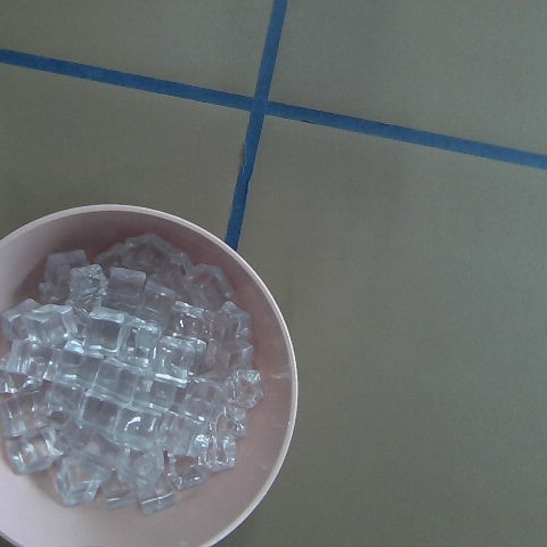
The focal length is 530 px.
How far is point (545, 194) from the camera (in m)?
0.38
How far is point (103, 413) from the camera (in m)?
0.33
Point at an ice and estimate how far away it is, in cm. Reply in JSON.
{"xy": [31, 452], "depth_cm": 33.3}
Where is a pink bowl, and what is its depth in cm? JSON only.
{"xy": [21, 507], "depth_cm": 31.2}
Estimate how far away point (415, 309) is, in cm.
38.2
